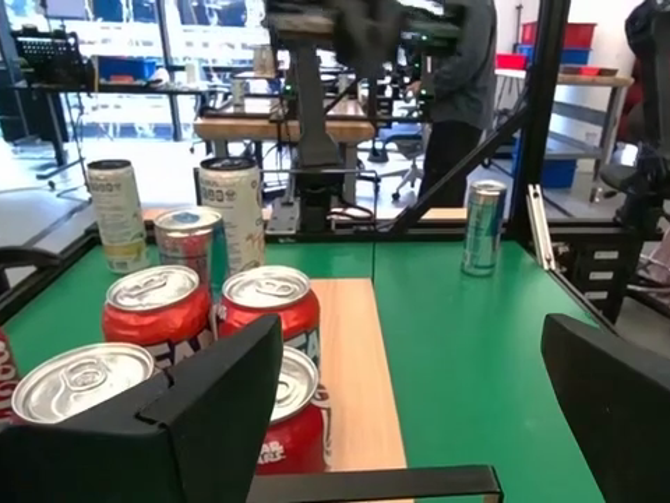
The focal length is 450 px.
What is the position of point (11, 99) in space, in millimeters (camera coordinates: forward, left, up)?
(4040, 2731, 1285)

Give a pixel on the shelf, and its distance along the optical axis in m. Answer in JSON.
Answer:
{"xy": [355, 365], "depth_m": 0.417}

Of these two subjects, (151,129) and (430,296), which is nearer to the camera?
(430,296)

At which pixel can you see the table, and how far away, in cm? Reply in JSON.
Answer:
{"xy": [256, 130], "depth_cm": 190.0}

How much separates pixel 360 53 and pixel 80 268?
1.739 ft

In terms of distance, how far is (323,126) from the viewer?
29.14 inches

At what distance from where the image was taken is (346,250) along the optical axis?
771mm

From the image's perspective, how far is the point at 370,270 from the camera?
2.307 ft

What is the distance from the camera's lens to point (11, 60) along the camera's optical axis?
150.64 inches

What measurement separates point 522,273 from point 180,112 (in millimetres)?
3960

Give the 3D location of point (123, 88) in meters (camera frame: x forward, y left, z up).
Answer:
(3.620, 1.626, 1.257)

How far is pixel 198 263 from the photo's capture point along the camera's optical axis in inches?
14.27

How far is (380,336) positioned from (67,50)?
13.522ft

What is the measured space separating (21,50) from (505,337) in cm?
436.2

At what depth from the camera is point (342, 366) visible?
0.416 m

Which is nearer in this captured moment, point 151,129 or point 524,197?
point 524,197

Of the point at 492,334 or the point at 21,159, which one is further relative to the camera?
the point at 21,159

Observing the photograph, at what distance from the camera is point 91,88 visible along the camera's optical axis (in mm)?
3690

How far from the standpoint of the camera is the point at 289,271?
12.34 inches
